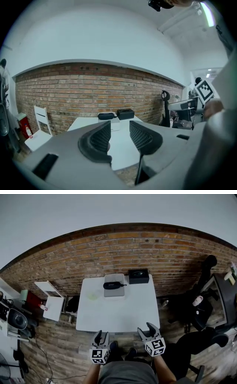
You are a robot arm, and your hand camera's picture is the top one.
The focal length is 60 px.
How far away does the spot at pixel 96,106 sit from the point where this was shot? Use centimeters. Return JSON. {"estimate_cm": 66.0}
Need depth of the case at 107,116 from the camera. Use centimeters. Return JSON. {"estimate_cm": 49.2}
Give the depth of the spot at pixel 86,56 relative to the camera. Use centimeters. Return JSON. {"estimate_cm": 45.0}
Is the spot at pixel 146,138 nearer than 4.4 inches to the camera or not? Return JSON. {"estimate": true}
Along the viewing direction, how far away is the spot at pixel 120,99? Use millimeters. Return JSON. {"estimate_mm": 745}
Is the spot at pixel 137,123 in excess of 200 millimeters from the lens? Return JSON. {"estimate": false}
